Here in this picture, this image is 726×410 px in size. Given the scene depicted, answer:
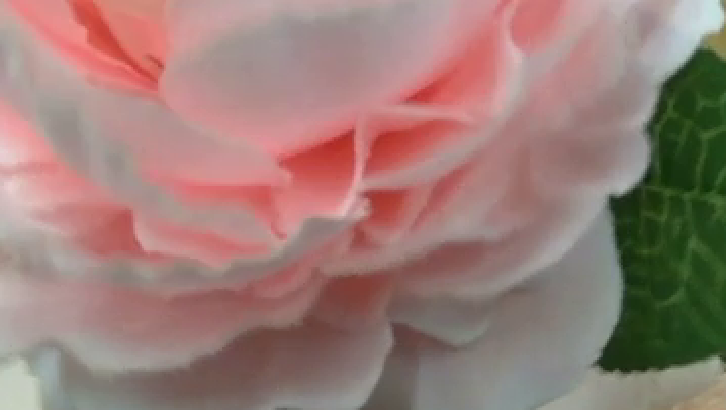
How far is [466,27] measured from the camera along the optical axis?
69 mm

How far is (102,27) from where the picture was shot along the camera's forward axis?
0.068m

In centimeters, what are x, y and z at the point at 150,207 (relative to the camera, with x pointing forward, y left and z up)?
(6.7, 1.6, 0.0)

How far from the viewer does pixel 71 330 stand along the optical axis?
67 mm

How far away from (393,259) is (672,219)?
1.31 inches

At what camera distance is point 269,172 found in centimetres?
6.9

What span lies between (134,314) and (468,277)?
2.7 cm

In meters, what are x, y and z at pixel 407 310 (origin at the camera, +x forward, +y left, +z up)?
(0.075, -0.004, -0.009)

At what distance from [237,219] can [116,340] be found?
0.52 inches

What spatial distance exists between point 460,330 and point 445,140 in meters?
0.019

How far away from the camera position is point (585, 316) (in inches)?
2.99

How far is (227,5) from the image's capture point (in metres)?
0.065

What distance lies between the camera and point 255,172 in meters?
0.069

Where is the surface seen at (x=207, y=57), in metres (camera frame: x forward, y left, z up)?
(0.066, 0.012, 0.011)

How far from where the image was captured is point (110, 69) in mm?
68

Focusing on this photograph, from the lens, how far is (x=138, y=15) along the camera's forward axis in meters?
0.066

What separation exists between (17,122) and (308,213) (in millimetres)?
24
